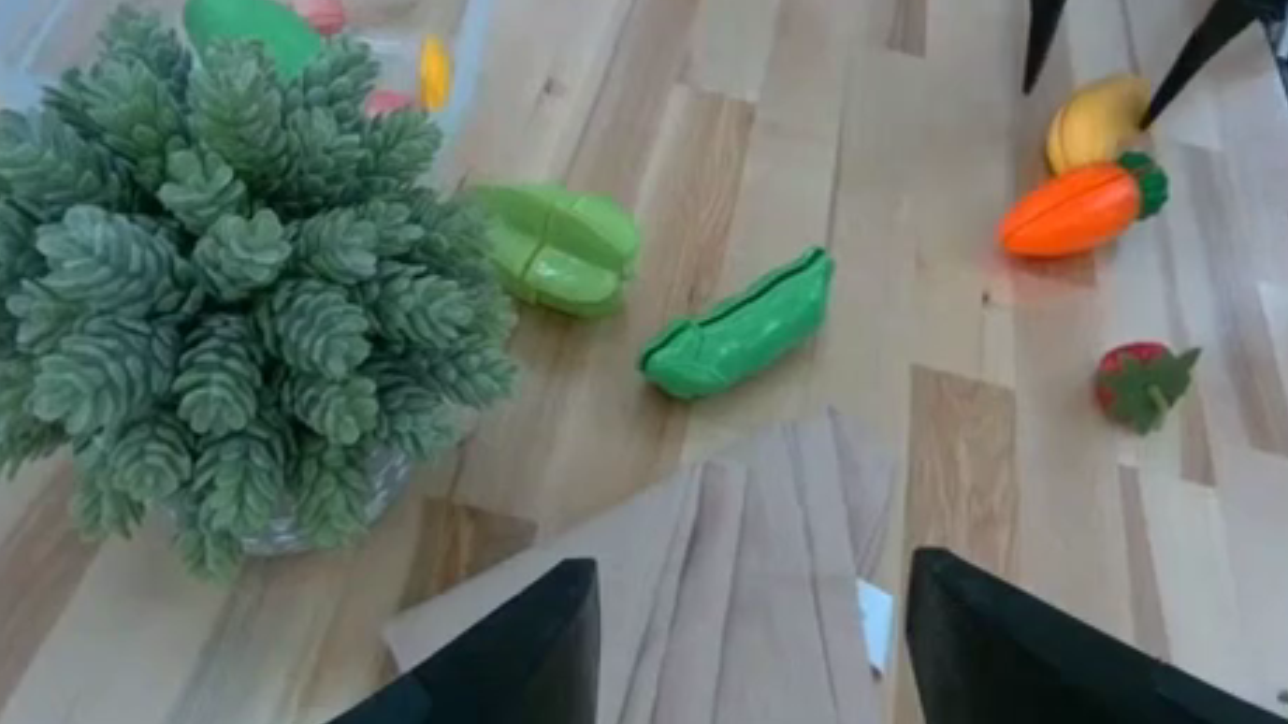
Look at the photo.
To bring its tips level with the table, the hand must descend 18.8 centimeters.
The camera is 28.7 centimeters above the table.
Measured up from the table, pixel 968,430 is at 0.0 centimeters.
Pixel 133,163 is 12.6 centimeters above the table.
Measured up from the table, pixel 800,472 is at 2.1 centimeters.
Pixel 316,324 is 11.6 centimeters above the table.
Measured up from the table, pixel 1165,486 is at 0.0 centimeters.
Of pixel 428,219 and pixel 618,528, pixel 618,528 is lower.
